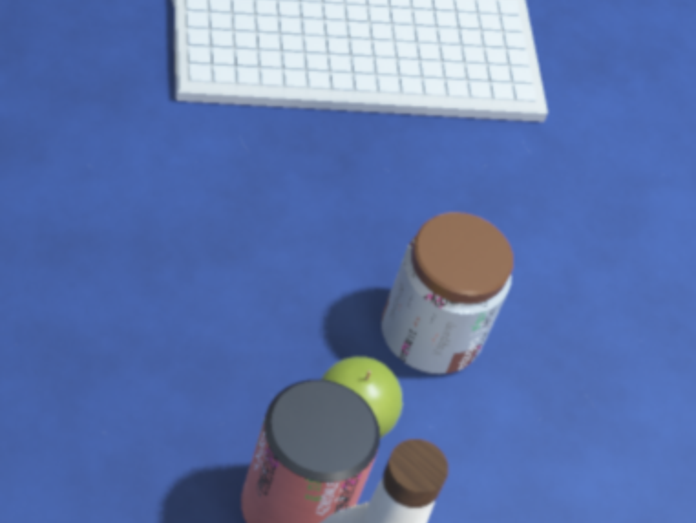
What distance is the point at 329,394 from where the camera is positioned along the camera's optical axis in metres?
1.089

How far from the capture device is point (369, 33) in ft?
4.644

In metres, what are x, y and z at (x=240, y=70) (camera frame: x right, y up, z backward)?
(-0.085, 0.151, -1.361)

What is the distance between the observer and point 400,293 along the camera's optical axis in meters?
1.206

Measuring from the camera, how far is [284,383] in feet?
3.997

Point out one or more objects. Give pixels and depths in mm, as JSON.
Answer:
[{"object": "can", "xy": [307, 461], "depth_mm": 1057}, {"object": "jar", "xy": [448, 293], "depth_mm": 1169}, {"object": "keyboard", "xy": [355, 48], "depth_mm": 1398}]

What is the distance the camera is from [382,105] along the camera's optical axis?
1377 millimetres

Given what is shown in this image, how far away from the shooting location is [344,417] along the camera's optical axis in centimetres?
108.1

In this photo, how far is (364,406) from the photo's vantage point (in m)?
1.088

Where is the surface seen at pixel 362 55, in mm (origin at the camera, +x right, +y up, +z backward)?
(12, 167, -1398)

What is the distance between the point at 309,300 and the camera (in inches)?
49.78
